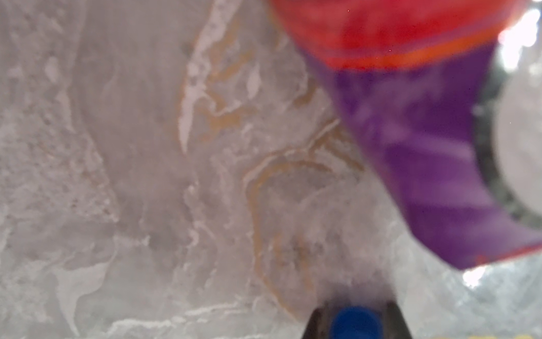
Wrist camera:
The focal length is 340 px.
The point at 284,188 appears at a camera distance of 0.08 metres.
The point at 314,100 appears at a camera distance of 0.07 metres.
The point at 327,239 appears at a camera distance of 0.09 metres.
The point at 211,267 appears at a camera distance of 0.10 metres.
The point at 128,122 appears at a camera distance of 0.09 metres.
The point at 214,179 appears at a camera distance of 0.09 metres.
